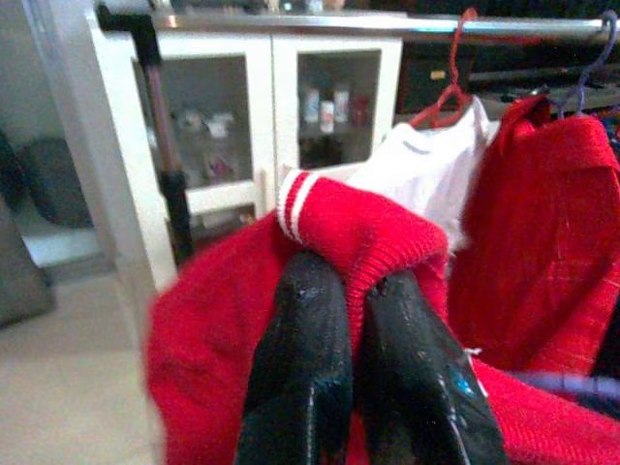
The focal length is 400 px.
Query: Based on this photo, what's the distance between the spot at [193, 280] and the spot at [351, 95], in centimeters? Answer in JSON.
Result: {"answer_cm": 110.4}
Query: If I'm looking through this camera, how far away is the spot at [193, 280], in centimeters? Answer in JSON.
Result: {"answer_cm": 11.4}
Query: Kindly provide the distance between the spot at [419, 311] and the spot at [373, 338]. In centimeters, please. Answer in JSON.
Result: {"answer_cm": 0.9}
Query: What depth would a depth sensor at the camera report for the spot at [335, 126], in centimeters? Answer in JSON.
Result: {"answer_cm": 109.9}
